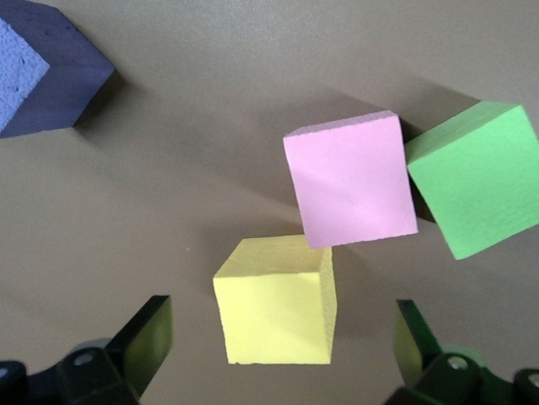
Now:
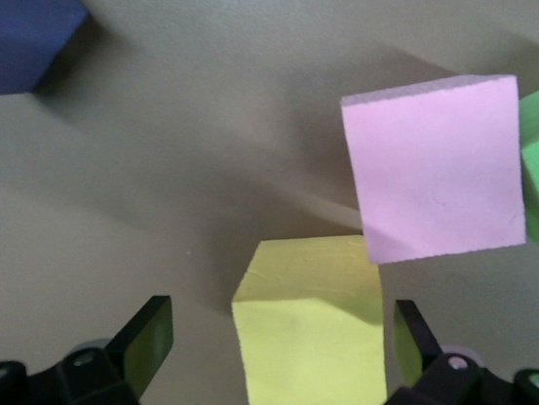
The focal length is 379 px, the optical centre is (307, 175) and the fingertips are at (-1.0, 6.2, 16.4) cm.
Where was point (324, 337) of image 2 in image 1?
[280, 305]
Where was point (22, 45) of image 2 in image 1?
[67, 94]
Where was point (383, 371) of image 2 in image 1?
[324, 332]
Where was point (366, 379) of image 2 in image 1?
[313, 338]
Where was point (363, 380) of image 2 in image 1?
[311, 339]
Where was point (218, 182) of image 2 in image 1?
[210, 193]
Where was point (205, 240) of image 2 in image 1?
[200, 238]
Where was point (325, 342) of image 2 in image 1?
[281, 309]
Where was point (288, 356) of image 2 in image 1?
[255, 321]
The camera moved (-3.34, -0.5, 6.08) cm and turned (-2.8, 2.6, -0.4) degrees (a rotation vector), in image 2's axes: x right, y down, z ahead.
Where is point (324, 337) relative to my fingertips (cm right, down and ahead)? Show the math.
Same point in image 1: (280, 305)
Lens distortion: small
Corrected for the turn = (280, 305) rotated by (2.8, -2.6, 0.4) degrees = (262, 285)
Shift in x = 262 - 324 = -62 px
Pixels from centre = 262 - 307 = -45 px
Depth = (focal length * move right - pixels from centre * move ahead) / shift = (379 * (-3.34) - (-45) * 6.08) / (-62) = (-1265.86 - (-273.6)) / (-62) = -992.26 / (-62) = 16.0 cm
Right of the camera = (x - centre x) * depth / focal length = (324 - 307) * 16.0 / 379 = 0.7 cm
Down from the camera = (y - centre y) * depth / focal length = (337 - 175) * 16.0 / 379 = 6.8 cm
Offset = (right, down, depth) - fingertips = (0.7, 6.8, 16.0) - (-1.0, 6.2, 16.4) = (1.7, 0.6, -0.4) cm
Is that point where the fingertips would close? yes
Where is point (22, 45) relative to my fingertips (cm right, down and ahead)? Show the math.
Same point in image 1: (67, 94)
Lens distortion: small
Corrected for the turn = (67, 94) rotated by (2.8, -2.6, 0.4) degrees = (40, 70)
Shift in y = 70 - 45 = 25 px
Pixels from centre = 70 - 175 = -105 px
Depth = (focal length * move down - pixels from centre * move ahead) / shift = (379 * (-0.5) - (-105) * 6.08) / 25 = (-189.5 - (-638.4)) / 25 = 448.9 / 25 = 18.0 cm
Right of the camera ≈ -13.7 cm
Down from the camera ≈ -6.2 cm
Offset = (right, down, depth) - fingertips = (-13.7, -6.2, 18.0) - (-1.0, 6.2, 16.4) = (-12.7, -12.4, 1.6) cm
Is that point where the fingertips would close? no
